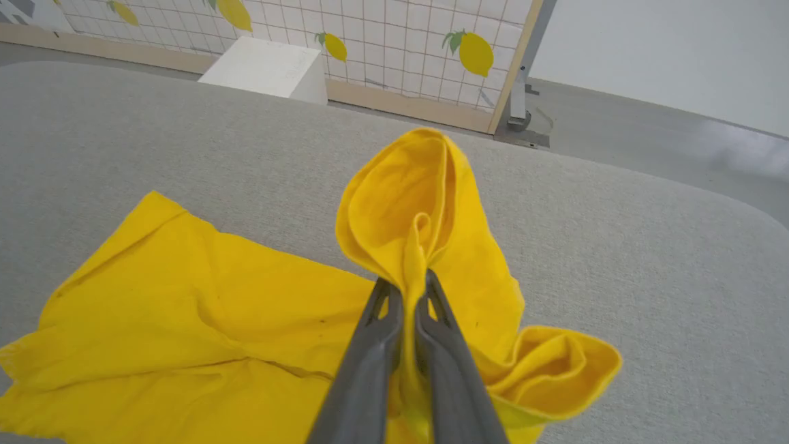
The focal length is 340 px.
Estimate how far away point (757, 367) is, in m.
0.258
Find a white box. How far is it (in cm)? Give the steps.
Pixel: (266, 67)
Edges: (219, 58), (324, 77)
Apparent size = sqrt((324 - 219)^2 + (77 - 58)^2) = 107 px
Physical size ≈ 24.8 cm
Distance from the camera = focal length * physical size / apparent size = 340 * 24.8 / 107 = 78.8 cm
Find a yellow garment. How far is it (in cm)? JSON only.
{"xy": [172, 370], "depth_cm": 21.5}
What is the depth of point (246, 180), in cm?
31.3
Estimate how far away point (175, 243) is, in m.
0.249
